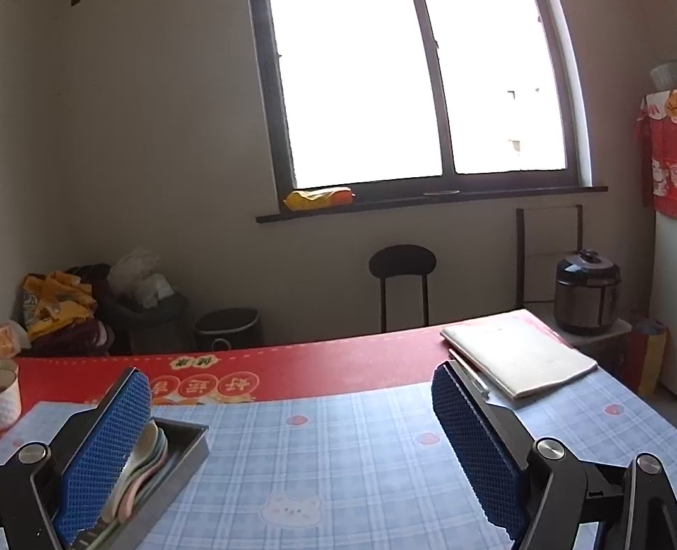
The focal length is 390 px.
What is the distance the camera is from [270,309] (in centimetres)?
147.1

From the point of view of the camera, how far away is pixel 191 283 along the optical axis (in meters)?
1.425

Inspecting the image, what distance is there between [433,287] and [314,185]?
619 millimetres

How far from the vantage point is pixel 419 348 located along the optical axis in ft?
2.272

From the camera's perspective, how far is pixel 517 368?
0.547 m

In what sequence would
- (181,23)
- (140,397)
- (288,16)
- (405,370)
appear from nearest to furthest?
(140,397) < (405,370) < (181,23) < (288,16)

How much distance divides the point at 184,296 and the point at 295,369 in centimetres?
84.7

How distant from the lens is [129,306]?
115.4 cm

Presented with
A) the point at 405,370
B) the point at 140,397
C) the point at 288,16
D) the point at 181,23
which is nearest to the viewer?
the point at 140,397

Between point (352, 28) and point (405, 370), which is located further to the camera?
point (352, 28)

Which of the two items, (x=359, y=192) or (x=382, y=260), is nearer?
(x=382, y=260)

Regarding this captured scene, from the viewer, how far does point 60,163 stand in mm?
1211

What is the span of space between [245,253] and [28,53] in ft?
3.935

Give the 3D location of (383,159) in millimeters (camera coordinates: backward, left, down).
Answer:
(-1537, -192, -468)

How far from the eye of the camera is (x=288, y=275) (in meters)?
1.452

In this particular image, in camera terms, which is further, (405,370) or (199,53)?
(199,53)

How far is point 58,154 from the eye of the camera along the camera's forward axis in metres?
1.194

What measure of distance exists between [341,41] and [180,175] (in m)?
0.860

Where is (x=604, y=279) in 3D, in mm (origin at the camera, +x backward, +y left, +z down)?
(-1132, -937, 17)

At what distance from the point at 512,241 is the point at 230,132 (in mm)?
1193

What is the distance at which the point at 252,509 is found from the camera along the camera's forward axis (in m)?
0.350

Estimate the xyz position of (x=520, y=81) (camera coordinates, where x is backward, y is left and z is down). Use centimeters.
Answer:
(-151.5, -87.4, -88.3)

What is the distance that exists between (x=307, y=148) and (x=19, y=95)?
1.156m
